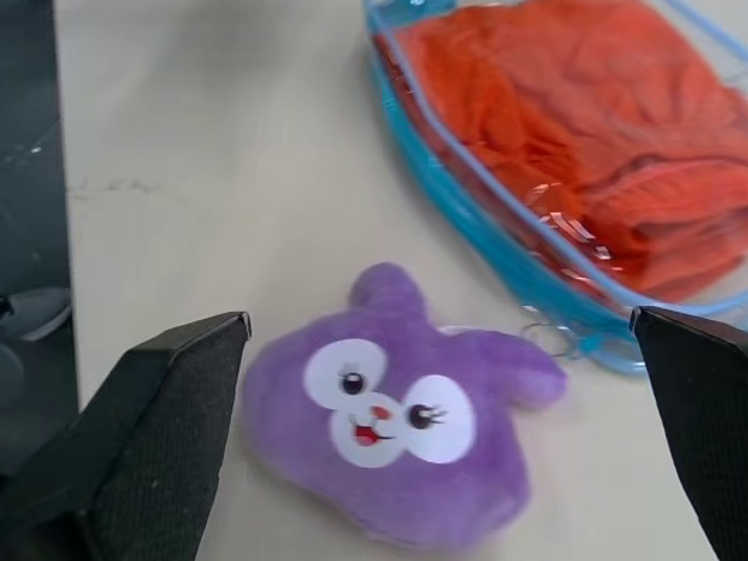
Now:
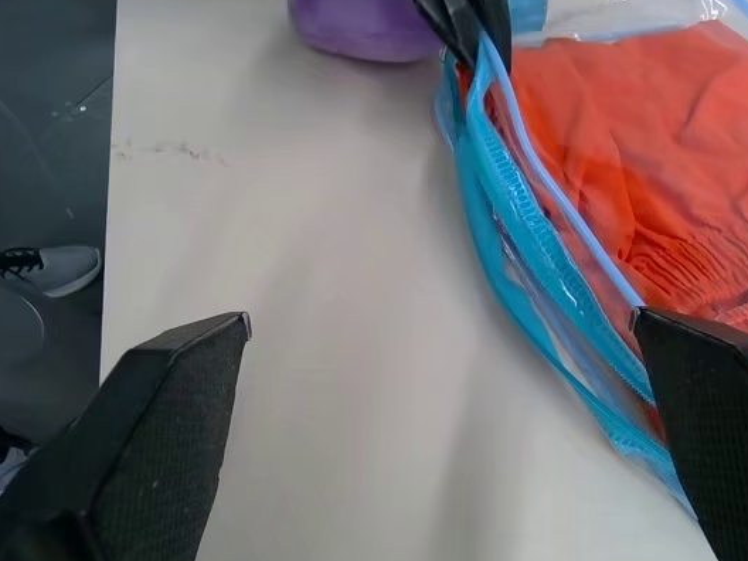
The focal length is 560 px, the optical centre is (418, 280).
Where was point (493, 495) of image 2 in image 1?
hidden
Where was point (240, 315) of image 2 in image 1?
on the gripper
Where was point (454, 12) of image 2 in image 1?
moved
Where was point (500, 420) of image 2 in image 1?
hidden
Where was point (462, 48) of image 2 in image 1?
moved
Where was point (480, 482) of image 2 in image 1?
hidden
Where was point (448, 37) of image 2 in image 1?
moved
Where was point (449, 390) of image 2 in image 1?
hidden
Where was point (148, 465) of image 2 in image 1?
on the gripper
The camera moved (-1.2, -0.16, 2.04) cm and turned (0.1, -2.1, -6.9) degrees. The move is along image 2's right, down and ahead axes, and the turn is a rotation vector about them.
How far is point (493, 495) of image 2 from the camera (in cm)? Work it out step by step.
Same point in image 1: hidden, so can't triangulate
Depth ≈ 17.5 cm
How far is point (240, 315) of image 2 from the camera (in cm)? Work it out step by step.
Same point in image 1: it moves with the camera, so can't triangulate
Depth ≈ 10.2 cm
